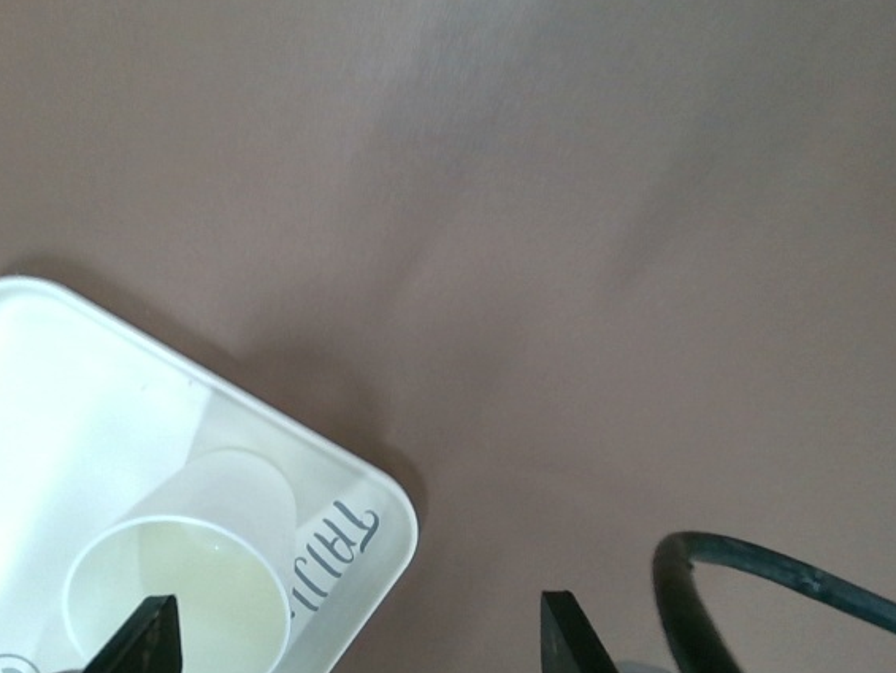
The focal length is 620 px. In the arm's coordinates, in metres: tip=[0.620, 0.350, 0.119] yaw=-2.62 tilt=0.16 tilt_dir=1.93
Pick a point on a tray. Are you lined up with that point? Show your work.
Tray: at (53, 415)
Going straight down, the gripper lands at: (380, 438)
Gap right in the picture ≈ -0.146 m
Gap up in the picture ≈ 0.015 m
Picture right, in the arm's axes = (cos(yaw), sin(yaw)) = (cos(-2.62), sin(-2.62)) = (-0.867, -0.498)
Picture up, in the arm's axes = (-sin(yaw), cos(yaw)) = (0.498, -0.867)
Move = gap right · picture right + gap up · picture up = -0.146 · (-0.867, -0.498) + 0.015 · (0.498, -0.867) = (0.134, 0.060) m
Target = tip + move = (0.620, 0.350) + (0.134, 0.060) = (0.754, 0.410) m
Length of the move = √(0.134² + 0.060²) = 0.147 m
Lined up (within 0.02 m)? 0.147 ≥ 0.02, so no
